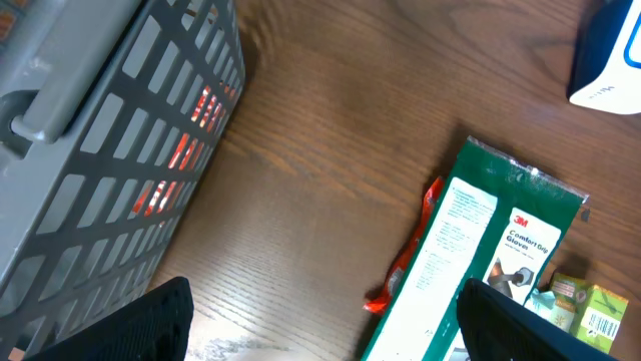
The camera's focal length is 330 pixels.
For the tool tip to get to the grey lattice basket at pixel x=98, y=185, move it 0.109 metres left, 0.001 metres up and 0.069 metres forward.
